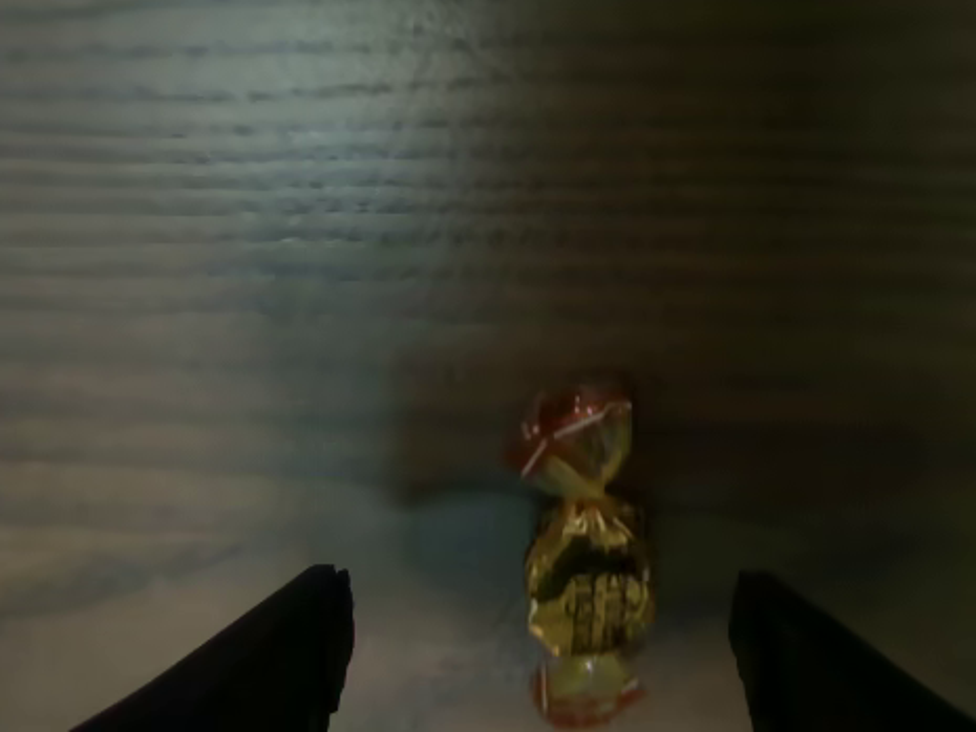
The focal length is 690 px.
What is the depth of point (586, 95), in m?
0.089
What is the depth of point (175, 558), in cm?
11.2
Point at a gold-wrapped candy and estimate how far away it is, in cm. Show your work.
Pixel: (588, 567)
Edges: (526, 560), (645, 549)
Span in pixels = sqrt((645 - 526)^2 + (560 - 549)^2) = 120 px
Real span ≈ 1.7 cm
Distance from the camera = focal length * real span / span in pixels = 690 * 1.7 / 120 = 9.8 cm
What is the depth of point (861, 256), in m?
0.094
